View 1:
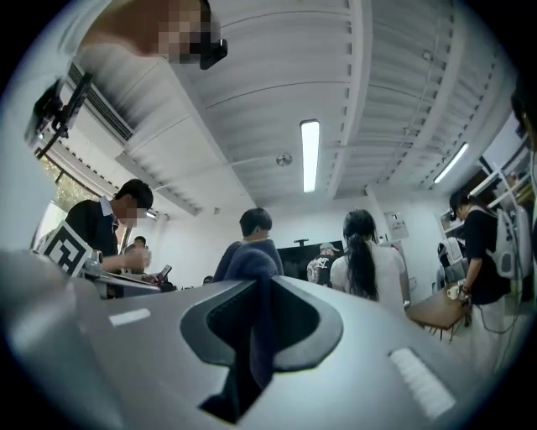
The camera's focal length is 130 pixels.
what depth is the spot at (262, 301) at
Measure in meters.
0.097 m

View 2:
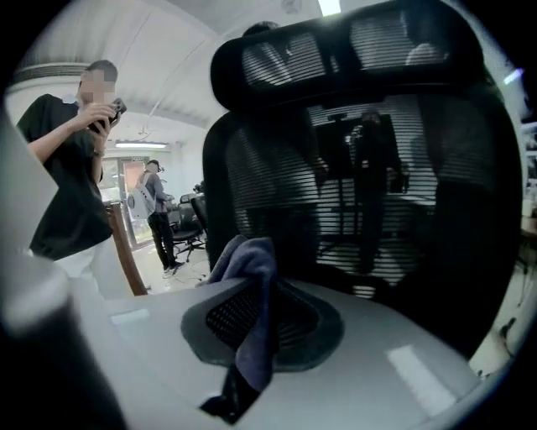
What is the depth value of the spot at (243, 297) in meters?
0.079 m

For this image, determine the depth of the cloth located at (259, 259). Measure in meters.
0.103 m

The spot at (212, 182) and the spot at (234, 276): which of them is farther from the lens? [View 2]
the spot at (212, 182)

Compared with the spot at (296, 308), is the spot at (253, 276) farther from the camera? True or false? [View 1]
true

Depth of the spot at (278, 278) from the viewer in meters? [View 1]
0.098 m

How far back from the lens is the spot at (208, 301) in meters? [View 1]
0.059 m

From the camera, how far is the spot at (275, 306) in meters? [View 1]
0.093 m

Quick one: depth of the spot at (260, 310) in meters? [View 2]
0.095 m

